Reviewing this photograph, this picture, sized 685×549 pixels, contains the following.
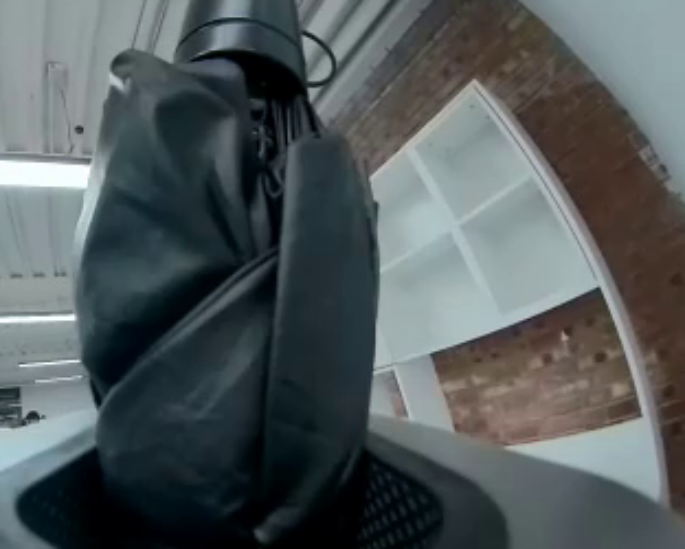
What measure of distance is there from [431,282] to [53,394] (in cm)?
567.4

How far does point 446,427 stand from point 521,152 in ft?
3.196

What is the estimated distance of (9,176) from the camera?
101.4cm

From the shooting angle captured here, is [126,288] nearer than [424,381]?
Yes

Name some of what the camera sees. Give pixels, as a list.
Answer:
- umbrella (229, 286)

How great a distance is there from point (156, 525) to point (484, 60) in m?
1.550

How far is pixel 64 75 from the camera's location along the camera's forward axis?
3.483 ft

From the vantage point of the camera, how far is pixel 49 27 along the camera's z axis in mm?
822

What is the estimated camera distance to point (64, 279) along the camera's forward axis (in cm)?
274.0

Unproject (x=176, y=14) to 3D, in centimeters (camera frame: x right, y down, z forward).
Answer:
(-68.5, -122.2, 112.7)

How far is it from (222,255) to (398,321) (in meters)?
1.287

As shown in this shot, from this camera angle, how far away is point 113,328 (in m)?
0.060

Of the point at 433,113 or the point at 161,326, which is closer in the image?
the point at 161,326

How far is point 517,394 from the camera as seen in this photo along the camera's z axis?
1214mm

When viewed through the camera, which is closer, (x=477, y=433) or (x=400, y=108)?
(x=477, y=433)

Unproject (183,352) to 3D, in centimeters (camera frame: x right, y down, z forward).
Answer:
(-3.4, 1.8, 6.6)

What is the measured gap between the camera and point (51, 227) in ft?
6.474

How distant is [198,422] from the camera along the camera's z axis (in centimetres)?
6.6
